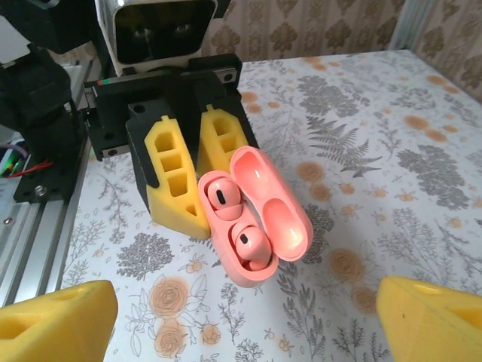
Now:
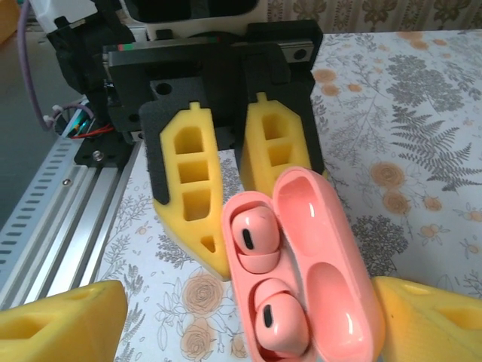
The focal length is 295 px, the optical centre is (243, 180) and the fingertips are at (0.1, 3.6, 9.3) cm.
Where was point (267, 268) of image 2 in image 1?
[236, 216]
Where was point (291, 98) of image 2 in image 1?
[229, 106]
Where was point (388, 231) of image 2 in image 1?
[317, 215]
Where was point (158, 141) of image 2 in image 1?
[143, 144]
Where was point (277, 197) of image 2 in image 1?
[233, 169]
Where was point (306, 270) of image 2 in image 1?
[261, 208]
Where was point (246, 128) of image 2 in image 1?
[201, 131]
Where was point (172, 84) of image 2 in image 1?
[145, 105]
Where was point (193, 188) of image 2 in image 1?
[174, 174]
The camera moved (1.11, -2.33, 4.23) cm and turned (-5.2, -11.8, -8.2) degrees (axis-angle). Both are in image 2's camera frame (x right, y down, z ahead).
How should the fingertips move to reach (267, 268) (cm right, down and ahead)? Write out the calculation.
In image 1: (236, 216)
Lens distortion: small
With the camera's turn undone = (236, 216) rotated by (5.2, 11.8, 8.2) degrees = (294, 192)
Shift in y = 192 − 268 = -76 px
Pixels from centre = 192 − 180 = 12 px
Depth = (focal length × move down − pixels from centre × move ahead) ÷ shift = (295 × (-2.33) − 12 × 4.23) ÷ (-76) = (-687.35 − 50.76) ÷ (-76) = -738.11 ÷ (-76) = 9.7 cm
Right of the camera = (x − centre x) × depth ÷ focal length = (267 − 243) × 9.7 ÷ 295 = 0.8 cm
Down from the camera = (y − centre y) × depth ÷ focal length = (268 − 180) × 9.7 ÷ 295 = 2.9 cm
From the fingertips = (right, down, depth) − fingertips = (0.8, 2.9, 9.7) − (0.1, 3.6, 9.3) = (0.7, -0.7, 0.4) cm
Between the fingers? maybe
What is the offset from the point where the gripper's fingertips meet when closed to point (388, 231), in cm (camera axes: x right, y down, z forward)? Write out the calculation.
In image 1: (317, 215)
Lens distortion: small
With the camera's turn undone = (317, 215) rotated by (5.2, 11.8, 8.2) degrees = (381, 205)
Shift in y = 205 − 231 = -26 px
Pixels from centre = 205 − 180 = 25 px
Depth = (focal length × move down − pixels from centre × move ahead) ÷ shift = (295 × (-2.33) − 25 × 4.23) ÷ (-26) = (-687.35 − 105.75) ÷ (-26) = -793.1 ÷ (-26) = 30.5 cm
Right of the camera = (x − centre x) × depth ÷ focal length = (388 − 243) × 30.5 ÷ 295 = 15.0 cm
Down from the camera = (y − centre y) × depth ÷ focal length = (231 − 180) × 30.5 ÷ 295 = 5.3 cm
From the fingertips = (right, down, depth) − fingertips = (15.0, 5.3, 30.5) − (0.1, 3.6, 9.3) = (14.9, 1.7, 21.2) cm
Between the fingers? no
